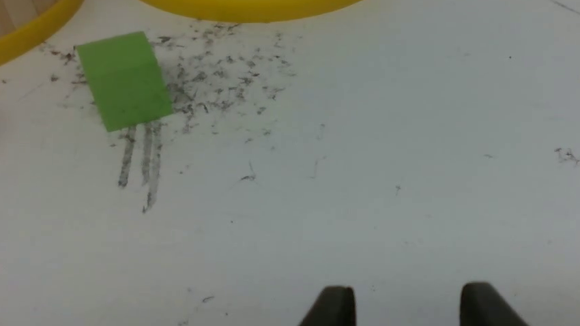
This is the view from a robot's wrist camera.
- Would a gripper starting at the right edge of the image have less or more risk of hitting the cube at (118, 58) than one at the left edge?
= less
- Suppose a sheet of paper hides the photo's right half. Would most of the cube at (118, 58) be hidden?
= no
